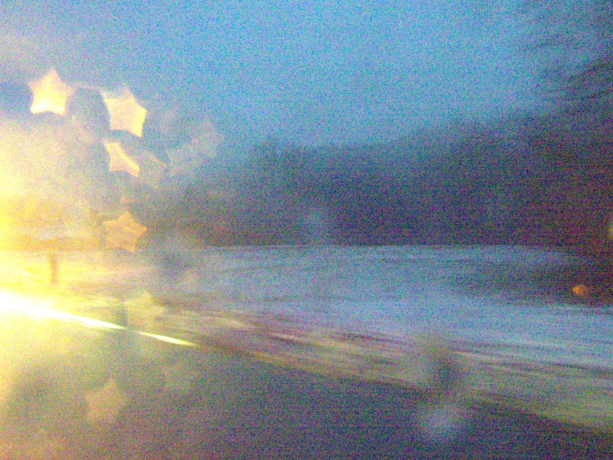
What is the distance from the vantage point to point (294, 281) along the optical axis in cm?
2156

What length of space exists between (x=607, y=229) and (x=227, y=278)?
1693 cm

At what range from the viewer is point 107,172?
10.2 feet

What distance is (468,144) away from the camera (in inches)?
975

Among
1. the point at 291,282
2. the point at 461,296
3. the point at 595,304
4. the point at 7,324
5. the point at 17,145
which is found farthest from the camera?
the point at 291,282

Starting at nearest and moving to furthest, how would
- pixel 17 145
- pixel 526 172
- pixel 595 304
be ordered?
1. pixel 17 145
2. pixel 595 304
3. pixel 526 172

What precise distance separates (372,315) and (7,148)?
6748 millimetres

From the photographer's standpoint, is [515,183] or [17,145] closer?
[17,145]

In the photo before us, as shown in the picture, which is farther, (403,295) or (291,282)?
(291,282)

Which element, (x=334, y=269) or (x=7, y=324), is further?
(x=334, y=269)

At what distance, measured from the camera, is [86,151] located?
9.80ft

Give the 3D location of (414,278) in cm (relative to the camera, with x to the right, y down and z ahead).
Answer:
(460, 198, 2051)

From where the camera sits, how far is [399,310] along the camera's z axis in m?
9.80

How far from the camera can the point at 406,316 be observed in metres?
8.45

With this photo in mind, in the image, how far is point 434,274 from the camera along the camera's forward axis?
2162cm

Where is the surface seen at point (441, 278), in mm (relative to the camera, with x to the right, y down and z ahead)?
(5638, 1961, 20052)

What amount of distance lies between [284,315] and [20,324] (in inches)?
224

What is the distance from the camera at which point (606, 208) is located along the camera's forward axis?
11.0 m

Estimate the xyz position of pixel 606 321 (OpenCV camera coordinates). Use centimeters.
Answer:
(454, 134, 708)

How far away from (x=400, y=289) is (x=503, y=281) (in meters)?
4.34

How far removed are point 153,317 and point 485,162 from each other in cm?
2038

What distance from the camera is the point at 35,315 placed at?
1209 centimetres

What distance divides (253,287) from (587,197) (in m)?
12.2
